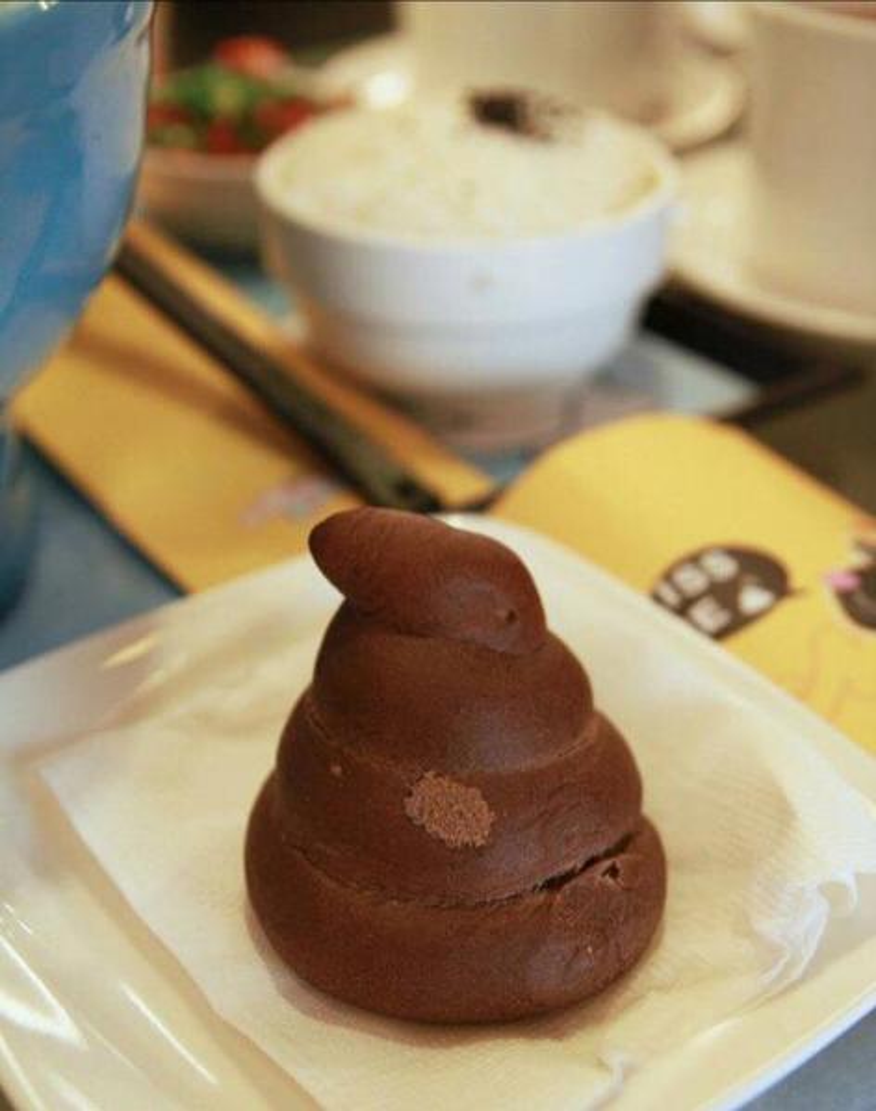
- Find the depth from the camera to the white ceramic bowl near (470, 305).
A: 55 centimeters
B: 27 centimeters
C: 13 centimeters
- A
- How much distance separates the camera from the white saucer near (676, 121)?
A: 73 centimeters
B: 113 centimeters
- A
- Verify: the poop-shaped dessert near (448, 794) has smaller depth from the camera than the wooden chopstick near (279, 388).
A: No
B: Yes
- B
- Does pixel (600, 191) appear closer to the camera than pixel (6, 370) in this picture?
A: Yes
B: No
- B
